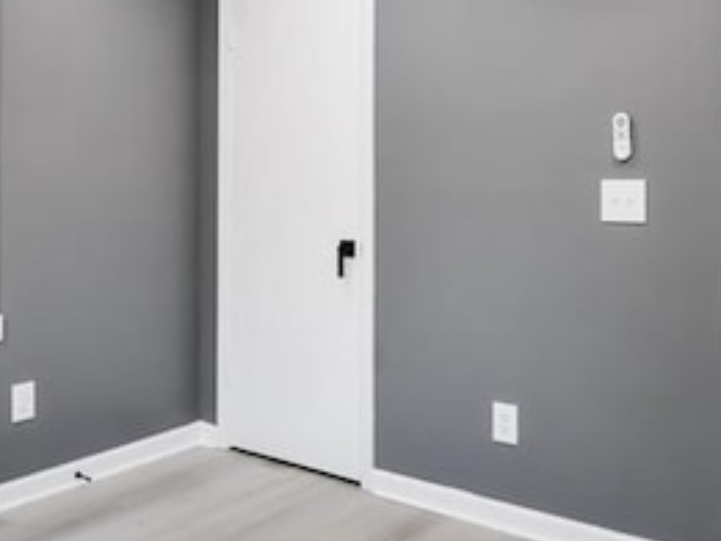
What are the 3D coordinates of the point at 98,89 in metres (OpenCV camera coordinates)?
(-1.14, -0.78, 3.38)

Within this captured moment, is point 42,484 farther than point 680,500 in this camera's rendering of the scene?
Yes

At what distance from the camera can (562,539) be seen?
9.63 ft

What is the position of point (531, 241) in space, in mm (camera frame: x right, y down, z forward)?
(613, -111, 2958)

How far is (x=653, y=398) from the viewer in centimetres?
273

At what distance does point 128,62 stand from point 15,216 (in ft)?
2.91

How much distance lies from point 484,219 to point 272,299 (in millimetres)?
1134

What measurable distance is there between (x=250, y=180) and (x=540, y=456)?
69.7 inches

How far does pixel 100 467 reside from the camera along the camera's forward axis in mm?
3466

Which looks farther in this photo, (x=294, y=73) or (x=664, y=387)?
(x=294, y=73)

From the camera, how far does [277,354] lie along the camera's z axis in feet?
12.1

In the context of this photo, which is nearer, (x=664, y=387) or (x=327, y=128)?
(x=664, y=387)

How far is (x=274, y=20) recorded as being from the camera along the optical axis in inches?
141

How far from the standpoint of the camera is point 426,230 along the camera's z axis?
3.20m

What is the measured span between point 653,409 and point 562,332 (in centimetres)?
39

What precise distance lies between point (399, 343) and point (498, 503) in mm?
713

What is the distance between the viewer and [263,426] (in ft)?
12.3

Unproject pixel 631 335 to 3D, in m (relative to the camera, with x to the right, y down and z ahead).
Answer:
(0.90, 0.21, 2.76)

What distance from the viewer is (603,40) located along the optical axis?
109 inches

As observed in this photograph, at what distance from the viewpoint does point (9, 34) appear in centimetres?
303

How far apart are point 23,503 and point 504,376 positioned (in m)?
1.93
